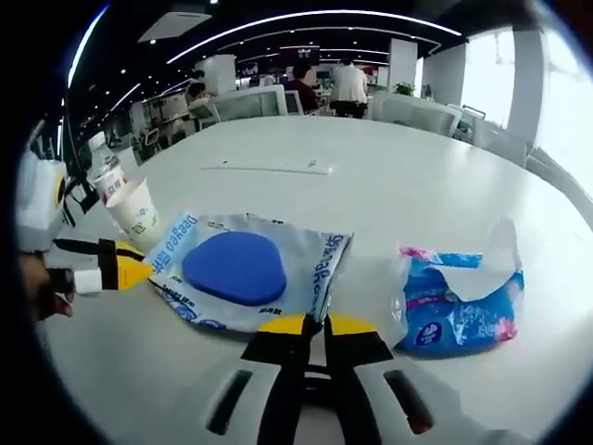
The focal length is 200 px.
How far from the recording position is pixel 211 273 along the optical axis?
16.9 cm

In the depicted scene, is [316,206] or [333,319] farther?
[316,206]

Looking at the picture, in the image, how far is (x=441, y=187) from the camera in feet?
1.01

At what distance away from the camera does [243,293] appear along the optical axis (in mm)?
156

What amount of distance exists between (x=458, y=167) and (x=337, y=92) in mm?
2198

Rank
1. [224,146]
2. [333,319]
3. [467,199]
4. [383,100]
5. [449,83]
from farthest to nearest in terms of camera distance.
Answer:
1. [449,83]
2. [383,100]
3. [224,146]
4. [467,199]
5. [333,319]

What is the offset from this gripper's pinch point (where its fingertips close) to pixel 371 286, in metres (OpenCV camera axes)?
(0.041, 0.000, 0.041)

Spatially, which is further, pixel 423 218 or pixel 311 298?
pixel 423 218

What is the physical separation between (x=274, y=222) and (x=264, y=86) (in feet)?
3.07

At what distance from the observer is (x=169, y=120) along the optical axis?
9.913 feet

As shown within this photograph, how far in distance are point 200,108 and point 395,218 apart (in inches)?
118.42

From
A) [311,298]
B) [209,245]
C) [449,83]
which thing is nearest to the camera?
[311,298]

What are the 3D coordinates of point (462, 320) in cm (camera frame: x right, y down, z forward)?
(11.6, 7.3, 10.7)

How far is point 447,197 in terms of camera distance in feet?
0.93

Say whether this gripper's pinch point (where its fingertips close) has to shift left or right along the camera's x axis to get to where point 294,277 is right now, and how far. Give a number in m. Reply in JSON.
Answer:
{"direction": "left", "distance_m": 0.028}

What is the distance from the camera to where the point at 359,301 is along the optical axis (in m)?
0.16

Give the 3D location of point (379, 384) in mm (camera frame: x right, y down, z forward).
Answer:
(22, 53, 47)

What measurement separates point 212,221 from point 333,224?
5.94 inches

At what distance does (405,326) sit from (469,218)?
0.24m

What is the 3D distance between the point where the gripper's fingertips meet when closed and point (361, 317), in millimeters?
40

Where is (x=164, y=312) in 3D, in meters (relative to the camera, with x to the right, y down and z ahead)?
(-0.148, 0.086, 0.140)

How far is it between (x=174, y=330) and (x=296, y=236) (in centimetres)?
15.9

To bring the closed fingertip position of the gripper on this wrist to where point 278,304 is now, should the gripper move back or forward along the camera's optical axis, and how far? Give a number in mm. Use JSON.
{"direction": "forward", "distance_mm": 26}

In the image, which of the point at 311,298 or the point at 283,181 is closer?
the point at 311,298

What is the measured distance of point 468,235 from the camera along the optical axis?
0.21 meters

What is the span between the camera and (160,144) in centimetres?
308.6

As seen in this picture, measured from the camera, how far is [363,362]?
0.202 feet
